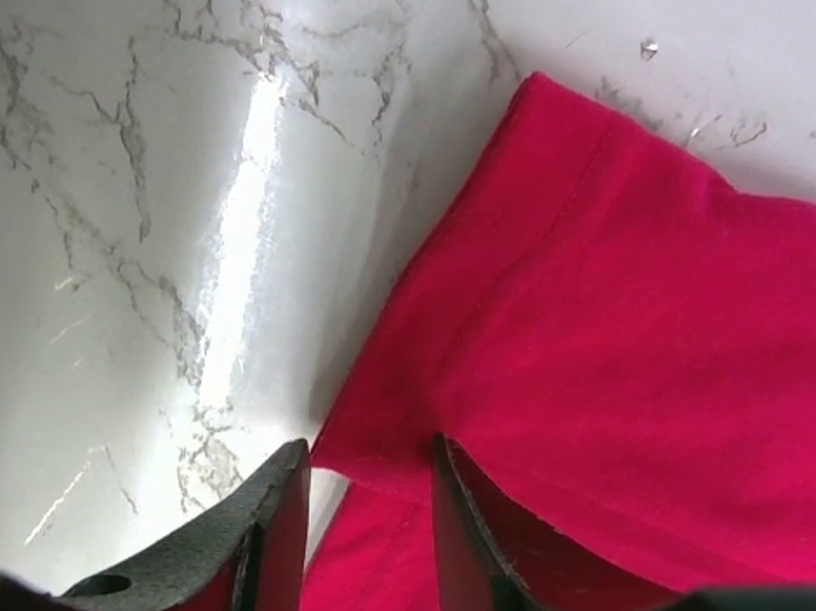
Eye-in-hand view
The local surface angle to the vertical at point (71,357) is 90°.
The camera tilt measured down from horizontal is 67°.
